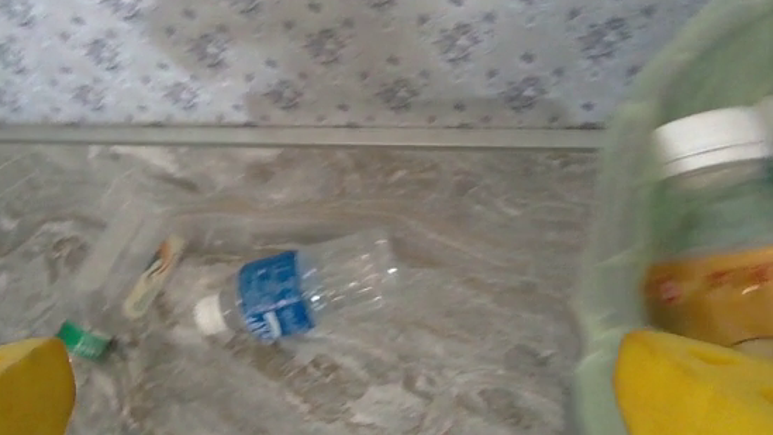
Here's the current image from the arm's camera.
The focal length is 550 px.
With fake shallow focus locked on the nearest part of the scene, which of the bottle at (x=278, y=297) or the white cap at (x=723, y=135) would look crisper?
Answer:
the white cap
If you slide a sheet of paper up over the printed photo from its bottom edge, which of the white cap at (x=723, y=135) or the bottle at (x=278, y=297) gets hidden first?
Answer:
the bottle
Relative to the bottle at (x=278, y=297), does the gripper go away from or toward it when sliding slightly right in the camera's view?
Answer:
away from
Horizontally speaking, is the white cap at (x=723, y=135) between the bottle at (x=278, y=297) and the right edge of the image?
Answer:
yes
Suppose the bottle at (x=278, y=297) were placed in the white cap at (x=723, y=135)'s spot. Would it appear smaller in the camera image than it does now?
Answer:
no
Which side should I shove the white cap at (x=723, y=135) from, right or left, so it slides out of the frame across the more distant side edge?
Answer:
right
